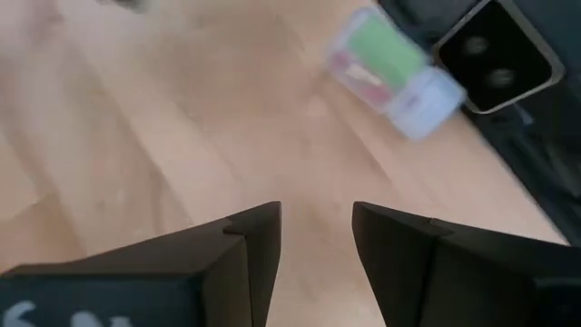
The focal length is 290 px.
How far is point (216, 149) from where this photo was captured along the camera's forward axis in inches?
5.69

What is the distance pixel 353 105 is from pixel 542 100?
0.260 feet

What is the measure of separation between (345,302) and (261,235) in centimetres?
8.2

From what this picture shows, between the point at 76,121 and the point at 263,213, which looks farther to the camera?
the point at 76,121

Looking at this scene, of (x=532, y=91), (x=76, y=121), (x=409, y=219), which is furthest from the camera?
(x=76, y=121)

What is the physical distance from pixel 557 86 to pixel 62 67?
0.22m

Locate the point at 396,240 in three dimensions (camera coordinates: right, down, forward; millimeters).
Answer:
(27, 19, 77)

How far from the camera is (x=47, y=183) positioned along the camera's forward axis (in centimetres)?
13.6

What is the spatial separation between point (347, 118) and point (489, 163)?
0.261ft

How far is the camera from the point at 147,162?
0.14m

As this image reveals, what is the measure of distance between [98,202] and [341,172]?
4.60 inches

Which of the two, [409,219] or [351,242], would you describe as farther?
[351,242]

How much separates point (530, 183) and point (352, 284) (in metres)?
0.11

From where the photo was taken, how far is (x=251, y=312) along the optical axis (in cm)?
7.0

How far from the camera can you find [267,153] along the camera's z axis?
14.6cm

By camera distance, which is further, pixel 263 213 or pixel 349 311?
pixel 349 311

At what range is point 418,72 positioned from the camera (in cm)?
13.0

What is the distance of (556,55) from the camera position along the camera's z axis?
4.15 inches

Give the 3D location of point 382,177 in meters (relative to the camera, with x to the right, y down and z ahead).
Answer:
(0.045, 0.006, 0.149)

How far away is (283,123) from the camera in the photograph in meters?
0.15

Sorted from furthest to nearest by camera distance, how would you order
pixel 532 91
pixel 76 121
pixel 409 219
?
1. pixel 76 121
2. pixel 532 91
3. pixel 409 219

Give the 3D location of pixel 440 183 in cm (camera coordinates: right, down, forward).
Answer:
(7.6, 0.9, 15.0)

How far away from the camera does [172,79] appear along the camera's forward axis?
149 millimetres
